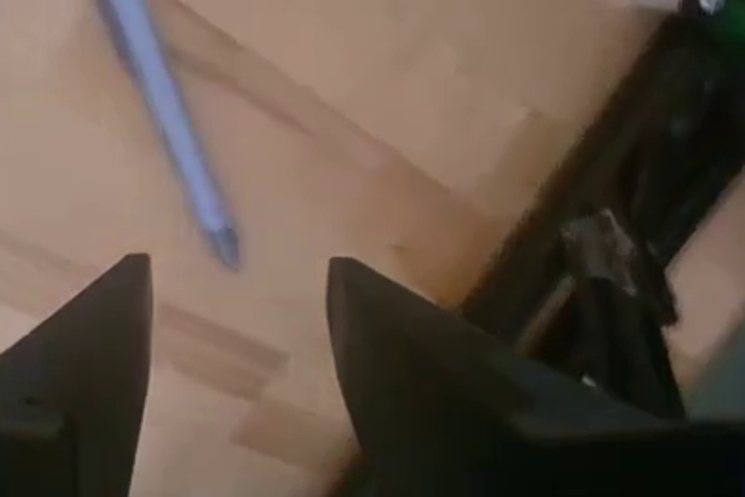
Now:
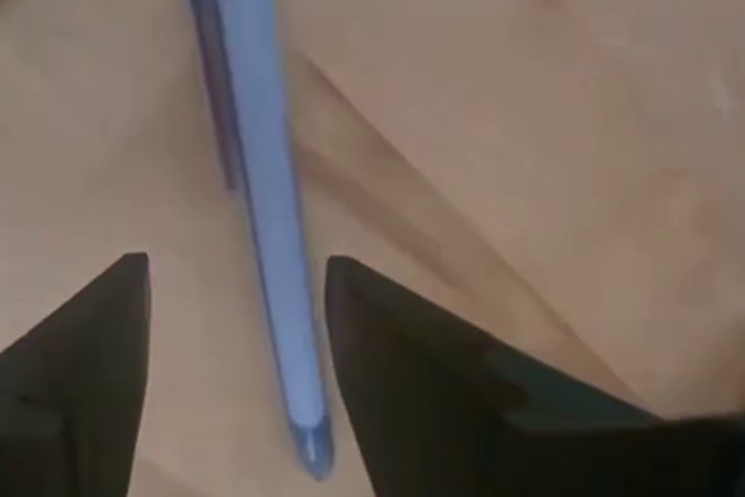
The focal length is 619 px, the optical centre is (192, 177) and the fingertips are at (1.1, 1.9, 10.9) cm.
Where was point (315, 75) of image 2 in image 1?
out of view
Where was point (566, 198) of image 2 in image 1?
[363, 59]
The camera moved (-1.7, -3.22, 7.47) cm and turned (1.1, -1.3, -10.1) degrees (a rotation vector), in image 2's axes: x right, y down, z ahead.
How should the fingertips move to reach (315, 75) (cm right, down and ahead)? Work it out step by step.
In image 1: out of view, so can't triangulate
Estimated depth ≈ 12.2 cm
Right of the camera = (x - centre x) · depth / focal length = (315 - 192) · 12.2 / 619 = 2.4 cm
Down from the camera = (y - centre y) · depth / focal length = (75 - 177) · 12.2 / 619 = -2.0 cm
Offset = (right, down, depth) - fingertips = (2.4, -2.0, 12.2) - (1.1, 1.9, 10.9) = (1.3, -3.9, 1.3) cm
Between the fingers? no
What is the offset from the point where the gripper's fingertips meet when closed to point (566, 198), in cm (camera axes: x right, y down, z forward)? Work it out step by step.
In image 1: (363, 59)
Lens distortion: small
With the camera's turn undone = (363, 59) rotated by (-1.1, 1.3, 10.1) degrees = (395, 104)
Shift in x = 395 - 566 = -171 px
Pixels from centre = 395 - 192 = 203 px
Depth = (focal length · move right - pixels from centre · move ahead) / shift = (619 · (-1.7) - 203 · 7.47) / (-171) = (-1052.3 - 1516.41) / (-171) = -2568.71 / (-171) = 15.0 cm
Right of the camera = (x - centre x) · depth / focal length = (566 - 192) · 15.0 / 619 = 9.1 cm
Down from the camera = (y - centre y) · depth / focal length = (198 - 177) · 15.0 / 619 = 0.5 cm
Offset = (right, down, depth) - fingertips = (9.1, 0.5, 15.0) - (1.1, 1.9, 10.9) = (8.0, -1.4, 4.1) cm
Between the fingers? no
